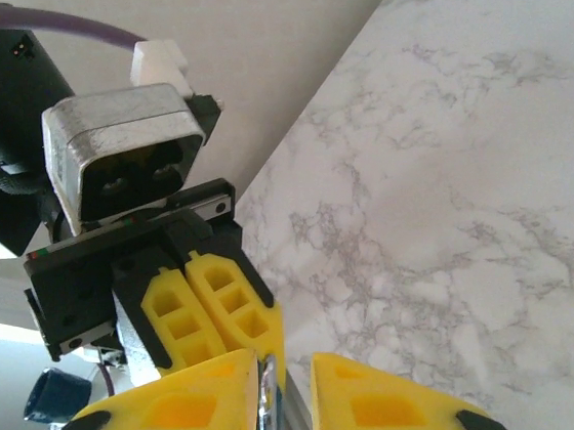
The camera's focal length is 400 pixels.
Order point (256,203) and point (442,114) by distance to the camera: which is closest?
Point (442,114)
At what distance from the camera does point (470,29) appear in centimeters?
44.5cm
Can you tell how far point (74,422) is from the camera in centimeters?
6.0cm
